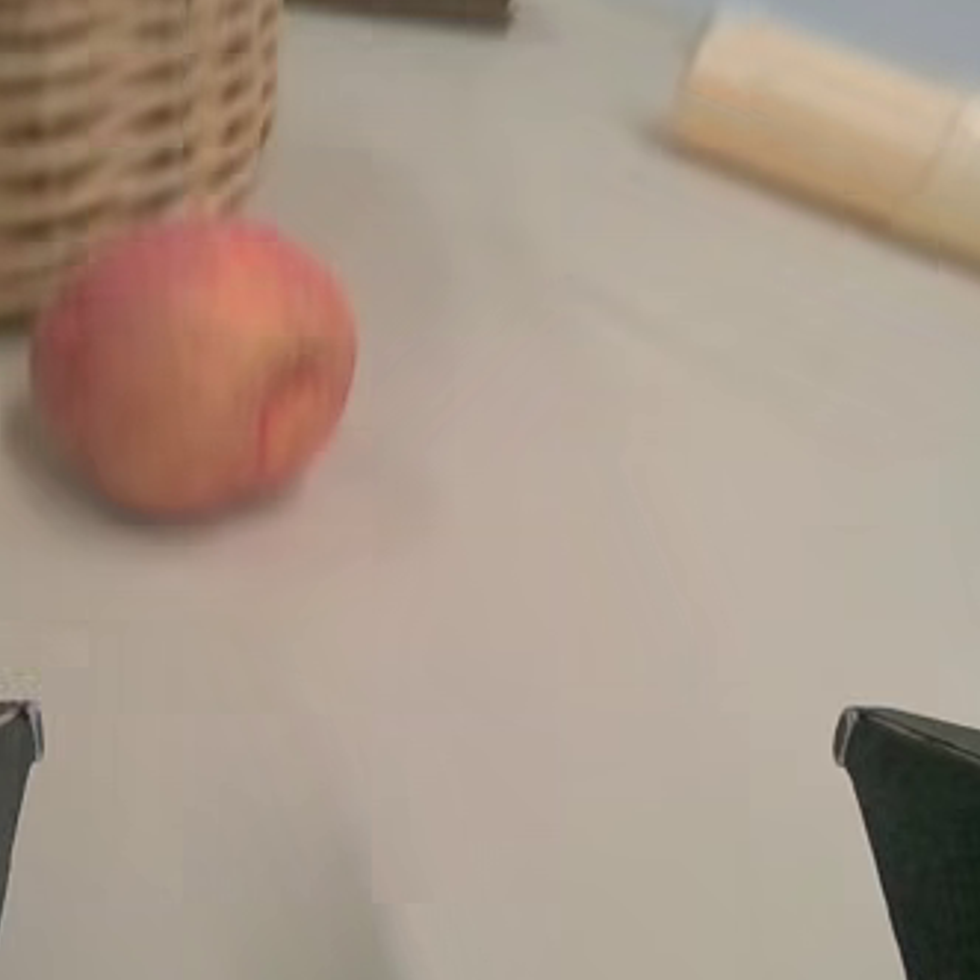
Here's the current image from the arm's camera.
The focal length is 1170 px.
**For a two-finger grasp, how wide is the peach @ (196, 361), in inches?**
Maybe 2.2 in.

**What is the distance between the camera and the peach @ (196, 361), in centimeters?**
21.0 cm.

